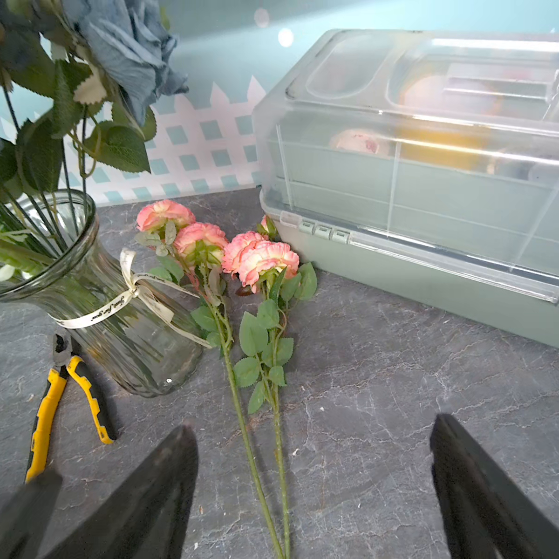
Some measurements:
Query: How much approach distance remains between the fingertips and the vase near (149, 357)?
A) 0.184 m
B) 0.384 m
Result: A)
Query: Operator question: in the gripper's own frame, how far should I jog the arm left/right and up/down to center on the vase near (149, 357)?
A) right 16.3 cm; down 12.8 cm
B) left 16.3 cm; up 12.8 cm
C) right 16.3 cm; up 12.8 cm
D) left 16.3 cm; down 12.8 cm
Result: D)
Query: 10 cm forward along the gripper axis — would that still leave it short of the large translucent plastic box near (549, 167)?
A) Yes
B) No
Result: A)
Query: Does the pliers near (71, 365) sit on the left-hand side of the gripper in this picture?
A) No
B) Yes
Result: B)
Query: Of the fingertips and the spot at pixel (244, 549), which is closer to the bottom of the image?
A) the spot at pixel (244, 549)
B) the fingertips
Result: A)
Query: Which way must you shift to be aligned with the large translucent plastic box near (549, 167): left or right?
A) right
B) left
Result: A)
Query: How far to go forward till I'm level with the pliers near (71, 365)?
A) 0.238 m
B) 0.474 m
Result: A)
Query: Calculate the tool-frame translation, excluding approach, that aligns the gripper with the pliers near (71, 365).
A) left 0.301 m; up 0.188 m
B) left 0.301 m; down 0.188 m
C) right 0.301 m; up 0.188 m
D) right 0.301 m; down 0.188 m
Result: B)
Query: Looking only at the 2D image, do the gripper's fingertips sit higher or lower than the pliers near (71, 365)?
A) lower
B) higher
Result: A)
